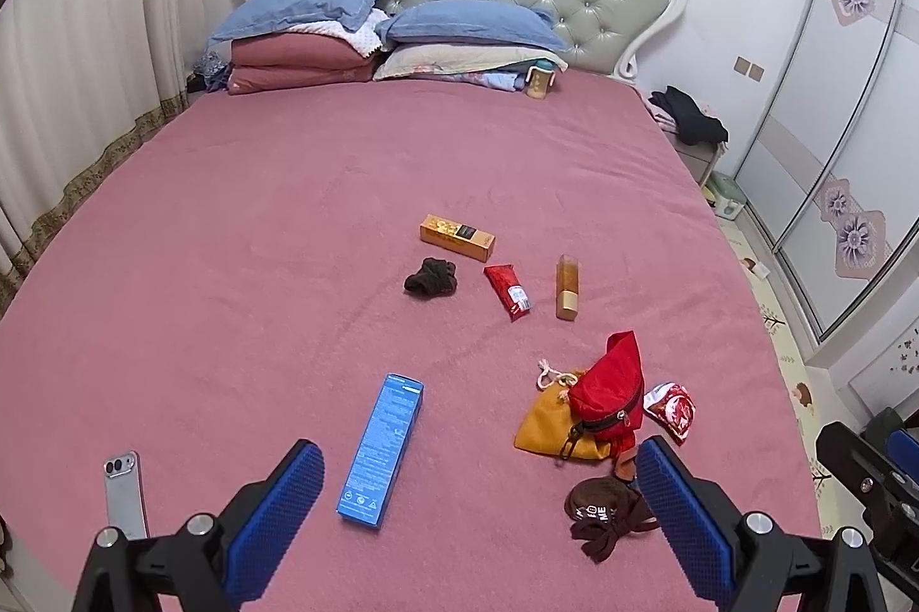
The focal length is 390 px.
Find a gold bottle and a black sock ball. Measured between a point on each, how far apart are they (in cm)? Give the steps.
Gold bottle: pixel (567, 286), depth ≈ 60.6 cm
Black sock ball: pixel (429, 279), depth ≈ 56.3 cm
Gap in the image plane ≈ 21.3 cm
Depth gap = 60.6 - 56.3 = 4.3 cm
Distance = √(gap in the image plane² + depth gap²) = √(21.3² + 4.3²) = 21.7 cm
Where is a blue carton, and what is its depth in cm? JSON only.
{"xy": [382, 451], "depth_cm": 39.7}
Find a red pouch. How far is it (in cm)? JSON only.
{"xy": [608, 396], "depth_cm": 42.8}
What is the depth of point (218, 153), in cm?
82.6
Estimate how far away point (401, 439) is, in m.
0.408
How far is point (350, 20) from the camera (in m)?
0.976
